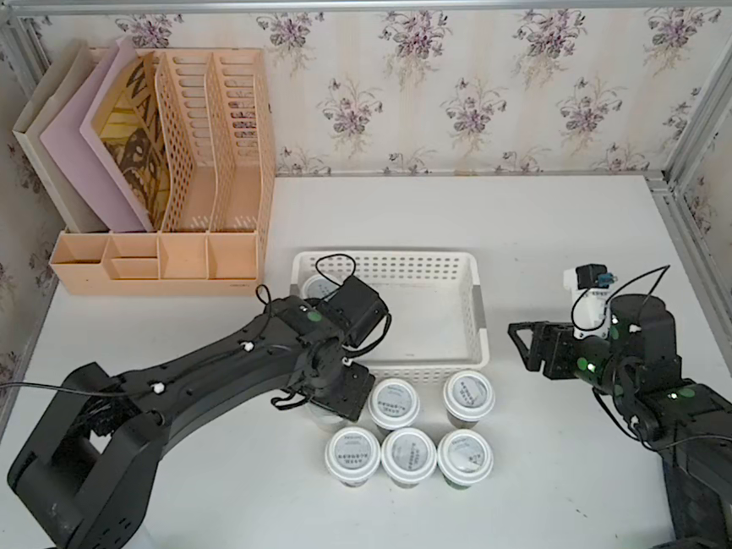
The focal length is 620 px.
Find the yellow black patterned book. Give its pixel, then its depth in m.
(145, 171), 1.036 m
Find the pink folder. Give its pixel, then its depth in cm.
(95, 175), 93.5 cm
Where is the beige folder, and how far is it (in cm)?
(70, 202), 96.3 cm
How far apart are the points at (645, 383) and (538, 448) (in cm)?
26.8
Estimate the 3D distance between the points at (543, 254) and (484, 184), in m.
0.200
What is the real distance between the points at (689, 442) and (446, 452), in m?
0.311
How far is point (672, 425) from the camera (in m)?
0.597
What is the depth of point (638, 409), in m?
0.638
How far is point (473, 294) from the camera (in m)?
0.974
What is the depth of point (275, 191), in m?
1.214
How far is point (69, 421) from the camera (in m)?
0.461
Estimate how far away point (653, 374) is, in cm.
65.9
